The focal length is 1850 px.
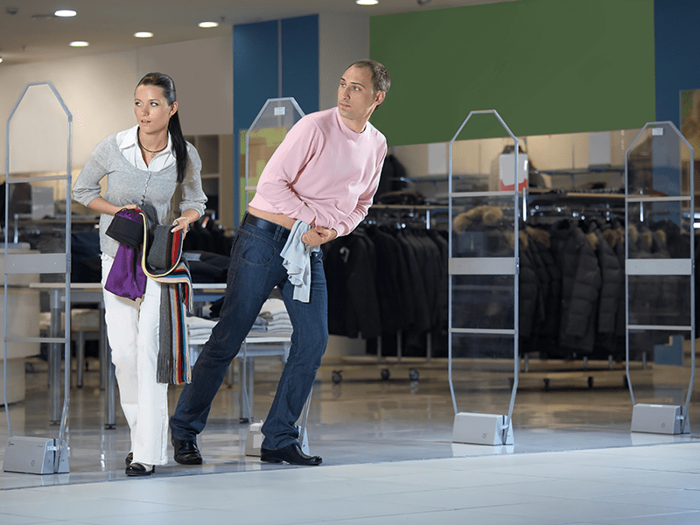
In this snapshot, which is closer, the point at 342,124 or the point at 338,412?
the point at 342,124

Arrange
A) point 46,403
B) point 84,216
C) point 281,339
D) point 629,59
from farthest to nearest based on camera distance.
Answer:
point 84,216, point 629,59, point 46,403, point 281,339

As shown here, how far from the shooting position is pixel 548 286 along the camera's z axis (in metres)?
13.0

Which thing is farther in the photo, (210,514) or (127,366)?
(127,366)

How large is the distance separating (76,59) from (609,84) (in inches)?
286

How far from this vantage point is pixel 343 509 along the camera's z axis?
4922 mm

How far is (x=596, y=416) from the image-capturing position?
1002 centimetres

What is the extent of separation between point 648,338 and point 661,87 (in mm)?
3617

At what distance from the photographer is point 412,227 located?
14644 millimetres

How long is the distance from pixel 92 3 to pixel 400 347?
376 centimetres

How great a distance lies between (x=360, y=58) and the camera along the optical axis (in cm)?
1584

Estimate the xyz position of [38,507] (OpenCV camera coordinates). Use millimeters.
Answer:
(-835, 657, 4949)

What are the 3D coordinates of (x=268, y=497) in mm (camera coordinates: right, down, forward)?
(-233, 670, 5278)

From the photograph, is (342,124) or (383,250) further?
(383,250)

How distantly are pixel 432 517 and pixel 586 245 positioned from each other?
8296 mm

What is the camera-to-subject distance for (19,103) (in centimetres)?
656

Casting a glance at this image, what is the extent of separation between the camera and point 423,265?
13950 millimetres

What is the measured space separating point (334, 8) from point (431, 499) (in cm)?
1043

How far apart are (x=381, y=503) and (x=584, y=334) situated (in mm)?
7764

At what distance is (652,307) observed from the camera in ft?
31.1

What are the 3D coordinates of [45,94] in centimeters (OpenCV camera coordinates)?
(-107, -59, 649)

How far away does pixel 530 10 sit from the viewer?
13852 millimetres

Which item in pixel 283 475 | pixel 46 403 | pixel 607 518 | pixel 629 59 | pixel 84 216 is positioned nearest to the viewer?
pixel 607 518
